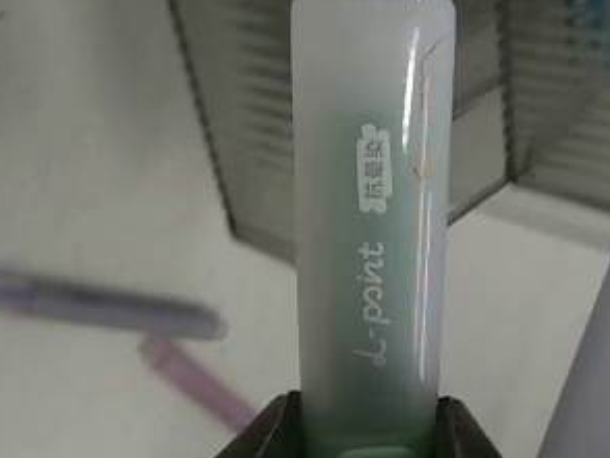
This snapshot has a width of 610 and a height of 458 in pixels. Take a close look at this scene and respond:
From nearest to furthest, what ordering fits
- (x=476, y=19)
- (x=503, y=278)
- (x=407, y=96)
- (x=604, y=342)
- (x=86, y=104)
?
1. (x=407, y=96)
2. (x=476, y=19)
3. (x=86, y=104)
4. (x=503, y=278)
5. (x=604, y=342)

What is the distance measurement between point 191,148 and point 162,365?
0.081 m

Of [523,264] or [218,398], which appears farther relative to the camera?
[523,264]

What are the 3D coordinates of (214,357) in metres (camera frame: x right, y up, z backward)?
(-0.035, -0.051, -0.325)

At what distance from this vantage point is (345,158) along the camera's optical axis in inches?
4.62

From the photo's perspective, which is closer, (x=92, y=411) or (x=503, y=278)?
(x=92, y=411)

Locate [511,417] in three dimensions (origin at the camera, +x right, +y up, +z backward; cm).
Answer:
(13.6, -12.4, -51.8)

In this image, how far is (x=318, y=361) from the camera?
12.6 cm

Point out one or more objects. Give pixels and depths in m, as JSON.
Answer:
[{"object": "pale green plastic highlighter", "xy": [372, 268], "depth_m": 0.121}]

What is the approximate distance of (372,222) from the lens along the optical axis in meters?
0.119

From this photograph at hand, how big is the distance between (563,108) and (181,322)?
0.159 metres

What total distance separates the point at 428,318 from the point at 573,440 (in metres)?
0.471

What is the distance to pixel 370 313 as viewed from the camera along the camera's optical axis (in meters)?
0.123

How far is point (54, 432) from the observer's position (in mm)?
283

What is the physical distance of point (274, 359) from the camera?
0.348 m

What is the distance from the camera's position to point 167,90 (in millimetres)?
282

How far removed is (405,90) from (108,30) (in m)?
0.169

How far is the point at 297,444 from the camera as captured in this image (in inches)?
5.03
